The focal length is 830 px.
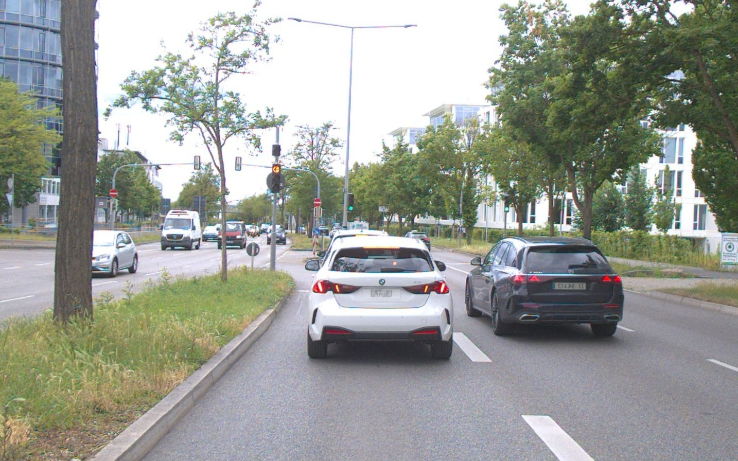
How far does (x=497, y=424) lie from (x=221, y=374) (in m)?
3.13

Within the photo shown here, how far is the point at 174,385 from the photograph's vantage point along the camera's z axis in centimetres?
745

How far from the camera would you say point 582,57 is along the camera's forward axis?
72.0 feet

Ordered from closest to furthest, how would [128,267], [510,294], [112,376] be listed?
[112,376] < [510,294] < [128,267]

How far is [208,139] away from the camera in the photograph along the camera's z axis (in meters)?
19.3

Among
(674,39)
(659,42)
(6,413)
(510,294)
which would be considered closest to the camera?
(6,413)

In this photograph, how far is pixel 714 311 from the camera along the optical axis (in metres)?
17.1

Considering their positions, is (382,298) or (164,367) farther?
(382,298)

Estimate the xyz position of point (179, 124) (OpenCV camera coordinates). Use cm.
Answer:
(-444, -238, 1960)

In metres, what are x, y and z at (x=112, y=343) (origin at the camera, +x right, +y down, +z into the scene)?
(-2.66, 1.12, 8.66)

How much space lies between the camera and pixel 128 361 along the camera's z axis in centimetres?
807

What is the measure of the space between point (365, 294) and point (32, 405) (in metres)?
4.28

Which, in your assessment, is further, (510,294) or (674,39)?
(674,39)

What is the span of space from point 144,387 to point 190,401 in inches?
18.4

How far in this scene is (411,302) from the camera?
9.72m

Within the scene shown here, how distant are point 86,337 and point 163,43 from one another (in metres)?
11.4

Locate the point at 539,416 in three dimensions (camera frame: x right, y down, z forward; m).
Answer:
(1.45, 1.50, 7.01)

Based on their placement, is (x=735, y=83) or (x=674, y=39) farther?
(x=735, y=83)

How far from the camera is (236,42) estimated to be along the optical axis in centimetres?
1936

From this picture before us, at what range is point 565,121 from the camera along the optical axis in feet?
74.8

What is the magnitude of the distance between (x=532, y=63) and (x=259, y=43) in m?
19.0

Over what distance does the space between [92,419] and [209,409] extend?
121 centimetres

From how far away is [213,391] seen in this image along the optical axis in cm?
804
